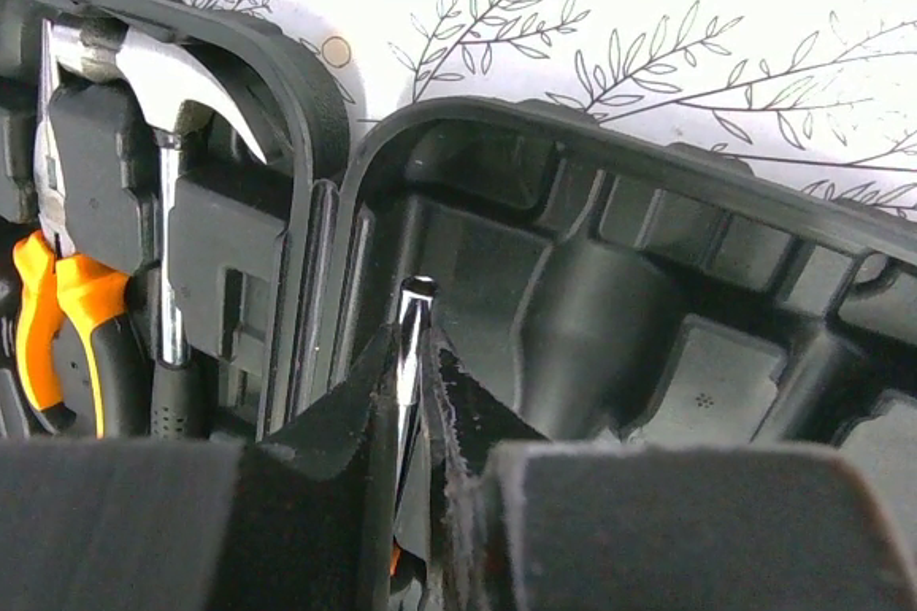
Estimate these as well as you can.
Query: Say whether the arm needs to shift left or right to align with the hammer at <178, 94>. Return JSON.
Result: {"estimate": "left"}
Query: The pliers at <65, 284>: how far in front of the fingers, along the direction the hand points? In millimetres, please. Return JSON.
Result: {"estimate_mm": 40}
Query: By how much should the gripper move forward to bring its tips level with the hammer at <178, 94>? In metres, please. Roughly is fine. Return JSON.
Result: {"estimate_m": 0.05}
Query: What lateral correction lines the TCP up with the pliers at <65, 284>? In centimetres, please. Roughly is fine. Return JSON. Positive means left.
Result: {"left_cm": 11}
